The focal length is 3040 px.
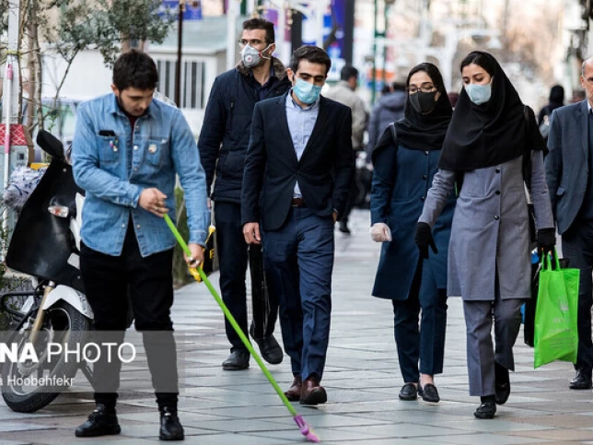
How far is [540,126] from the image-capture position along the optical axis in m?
37.0

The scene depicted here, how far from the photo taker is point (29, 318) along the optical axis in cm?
1631

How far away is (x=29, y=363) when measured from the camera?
52.0 ft

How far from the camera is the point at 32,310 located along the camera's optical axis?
16312 mm

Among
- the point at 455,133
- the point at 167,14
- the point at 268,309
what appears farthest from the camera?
the point at 167,14

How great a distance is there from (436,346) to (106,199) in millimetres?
3672

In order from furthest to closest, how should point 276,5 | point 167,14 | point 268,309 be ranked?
point 276,5
point 167,14
point 268,309

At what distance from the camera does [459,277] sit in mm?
16313

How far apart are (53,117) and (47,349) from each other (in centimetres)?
598

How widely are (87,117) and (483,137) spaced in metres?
2.67

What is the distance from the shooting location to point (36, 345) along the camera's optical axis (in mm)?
15960

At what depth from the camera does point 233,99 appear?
19.5m

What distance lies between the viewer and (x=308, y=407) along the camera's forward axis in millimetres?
16594

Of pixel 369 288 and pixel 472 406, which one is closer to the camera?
pixel 472 406

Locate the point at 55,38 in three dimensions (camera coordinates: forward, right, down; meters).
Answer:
(26.53, -2.10, -1.61)

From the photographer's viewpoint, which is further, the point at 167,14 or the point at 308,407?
the point at 167,14

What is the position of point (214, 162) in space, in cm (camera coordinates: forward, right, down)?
(1948, -53, -38)

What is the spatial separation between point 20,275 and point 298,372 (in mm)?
2198

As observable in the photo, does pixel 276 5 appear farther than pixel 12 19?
Yes

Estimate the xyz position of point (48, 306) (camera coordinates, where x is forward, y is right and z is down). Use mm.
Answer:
(15937, -1301, 439)

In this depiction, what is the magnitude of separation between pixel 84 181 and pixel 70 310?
1966mm

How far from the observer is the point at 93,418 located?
1453 centimetres

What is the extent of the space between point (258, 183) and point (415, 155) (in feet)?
3.03
